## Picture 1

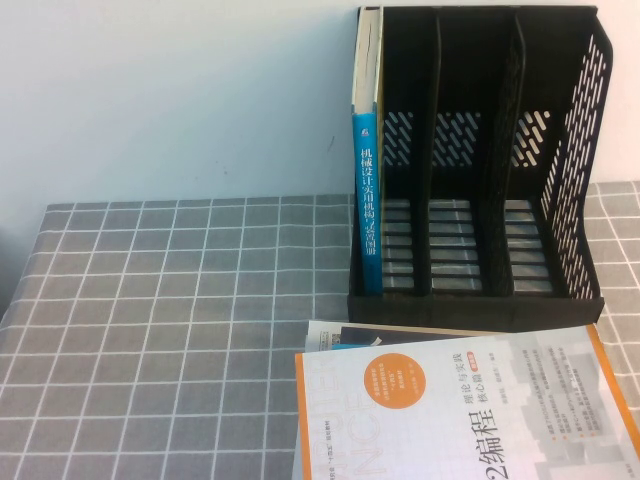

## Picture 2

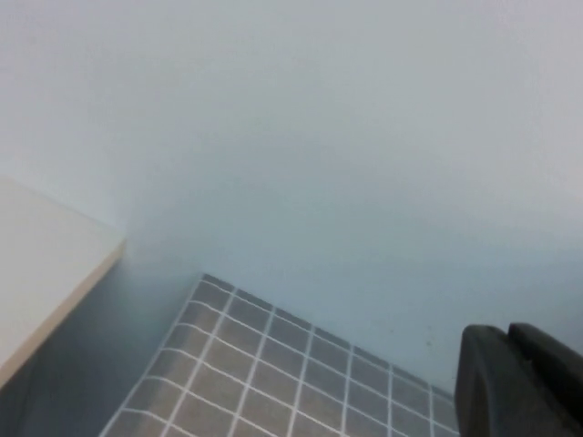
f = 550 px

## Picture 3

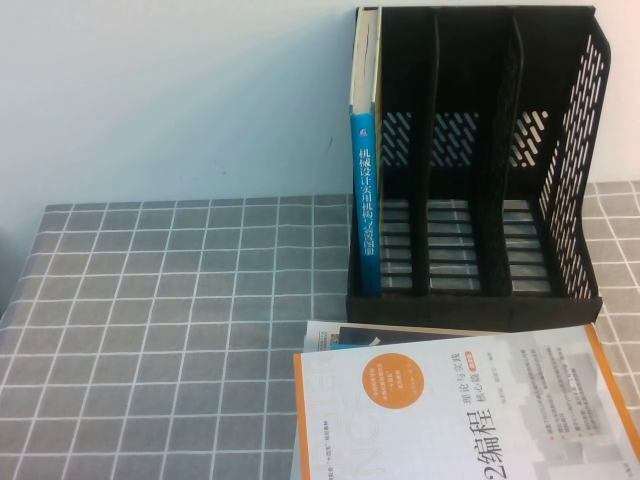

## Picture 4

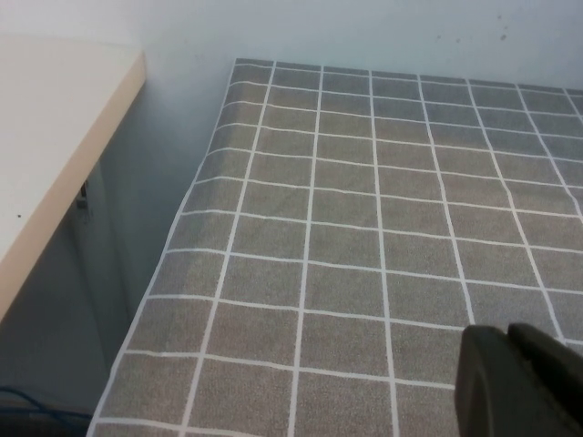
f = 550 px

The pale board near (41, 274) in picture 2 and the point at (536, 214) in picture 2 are 48.7 centimeters apart.
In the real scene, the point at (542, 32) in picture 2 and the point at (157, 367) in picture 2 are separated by 44.7 centimeters, point to point.
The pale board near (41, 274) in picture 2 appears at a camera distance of 54.6 centimeters.
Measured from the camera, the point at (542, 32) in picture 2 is 46.9 centimeters away.
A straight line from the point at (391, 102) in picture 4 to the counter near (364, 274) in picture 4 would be 23.4 centimeters long.
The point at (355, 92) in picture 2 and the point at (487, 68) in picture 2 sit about 11.7 centimeters from each other.
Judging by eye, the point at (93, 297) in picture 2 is 67.8 centimeters from the camera.
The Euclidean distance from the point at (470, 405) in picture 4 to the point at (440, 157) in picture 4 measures 37.0 centimeters.
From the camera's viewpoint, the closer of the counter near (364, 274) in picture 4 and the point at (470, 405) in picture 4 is the point at (470, 405) in picture 4.
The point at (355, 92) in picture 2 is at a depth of 51.8 centimeters.
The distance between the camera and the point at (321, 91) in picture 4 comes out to 52.6 centimeters.
